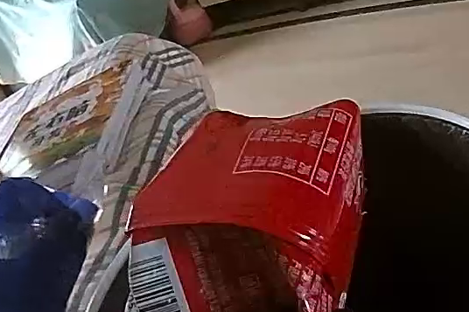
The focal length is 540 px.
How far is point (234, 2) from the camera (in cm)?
200.0
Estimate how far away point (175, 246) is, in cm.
11.0
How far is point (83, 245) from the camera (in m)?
0.16
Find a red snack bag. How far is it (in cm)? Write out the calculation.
Location: (253, 216)
Opposite edges: (131, 236), (352, 262)
Size in pixels = sqrt((352 - 131)^2 + (262 - 236)^2) = 223 px
True size: about 4.8 cm
Distance from the camera = focal length * true size / size in pixels = 540 * 4.8 / 223 = 11.6 cm
